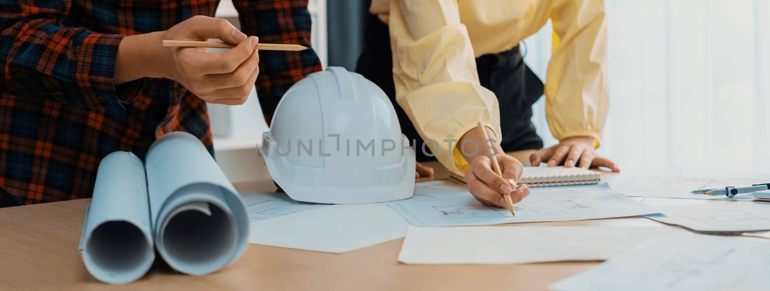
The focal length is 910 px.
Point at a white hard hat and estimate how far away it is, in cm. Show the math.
Pixel: (338, 142)
Endpoints: (275, 111), (414, 179)
Apparent span = sqrt((414 - 275)^2 + (179 - 111)^2) = 155 px
True span ≈ 23.3 cm
Depth = focal length * true span / apparent span = 910 * 23.3 / 155 = 136.8 cm
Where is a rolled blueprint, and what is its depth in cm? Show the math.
Pixel: (192, 207)
Endpoints: (168, 133), (215, 270)
Apparent span = sqrt((215 - 168)^2 + (270 - 133)^2) = 145 px
True span ≈ 16.7 cm
Depth = focal length * true span / apparent span = 910 * 16.7 / 145 = 104.8 cm
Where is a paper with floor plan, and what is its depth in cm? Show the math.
Pixel: (523, 243)
Endpoints: (403, 248), (682, 229)
Apparent span = sqrt((682 - 403)^2 + (248 - 229)^2) = 280 px
True span ≈ 33.6 cm
Depth = focal length * true span / apparent span = 910 * 33.6 / 280 = 109.2 cm
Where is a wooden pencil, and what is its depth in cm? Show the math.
Pixel: (228, 45)
Endpoints: (163, 42), (306, 48)
Apparent span = sqrt((306 - 163)^2 + (48 - 42)^2) = 143 px
True span ≈ 18.3 cm
Depth = focal length * true span / apparent span = 910 * 18.3 / 143 = 116.5 cm
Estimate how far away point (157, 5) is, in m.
1.537
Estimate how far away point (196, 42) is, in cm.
116.4
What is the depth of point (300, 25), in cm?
167.2
